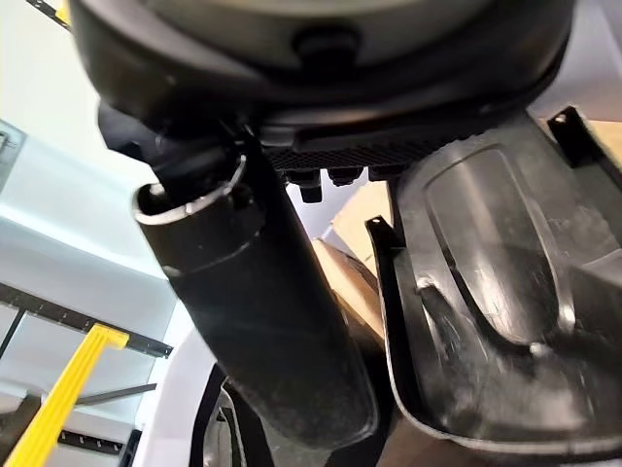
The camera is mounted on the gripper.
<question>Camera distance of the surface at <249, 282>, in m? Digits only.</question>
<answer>0.067</answer>
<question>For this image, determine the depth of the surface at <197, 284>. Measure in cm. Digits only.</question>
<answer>6.6</answer>
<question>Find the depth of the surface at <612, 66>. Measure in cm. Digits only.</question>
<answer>15.6</answer>
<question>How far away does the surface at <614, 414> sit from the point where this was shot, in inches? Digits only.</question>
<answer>4.7</answer>
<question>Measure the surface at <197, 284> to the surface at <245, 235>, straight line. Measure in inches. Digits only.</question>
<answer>0.6</answer>
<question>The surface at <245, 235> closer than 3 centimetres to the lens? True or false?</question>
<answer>False</answer>
